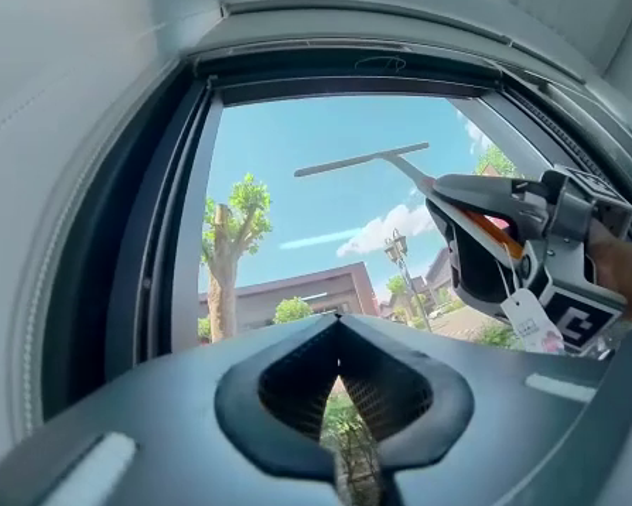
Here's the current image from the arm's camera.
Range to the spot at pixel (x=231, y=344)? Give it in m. 0.083m
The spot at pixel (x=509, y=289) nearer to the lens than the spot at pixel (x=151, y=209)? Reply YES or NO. YES
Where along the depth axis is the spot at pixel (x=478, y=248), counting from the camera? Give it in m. 0.154m
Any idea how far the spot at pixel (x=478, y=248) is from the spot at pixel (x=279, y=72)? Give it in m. 0.418m
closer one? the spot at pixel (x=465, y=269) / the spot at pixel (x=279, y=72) the spot at pixel (x=465, y=269)
